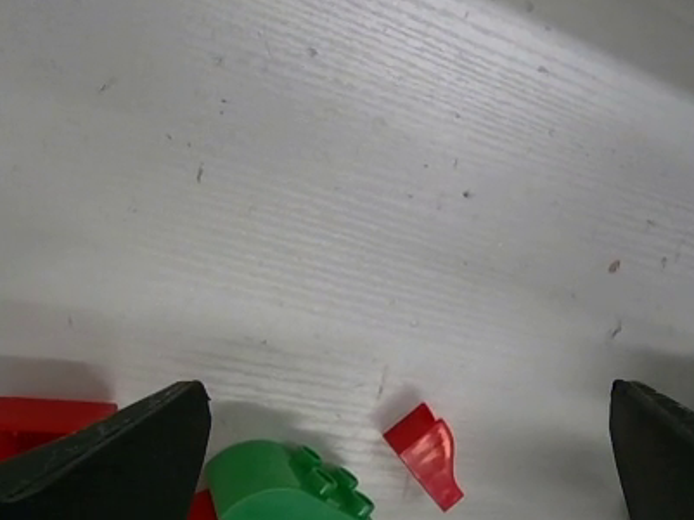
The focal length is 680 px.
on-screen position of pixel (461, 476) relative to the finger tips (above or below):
below
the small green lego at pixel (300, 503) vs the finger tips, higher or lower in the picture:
lower
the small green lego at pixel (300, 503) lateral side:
left
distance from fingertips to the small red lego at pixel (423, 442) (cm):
8.3
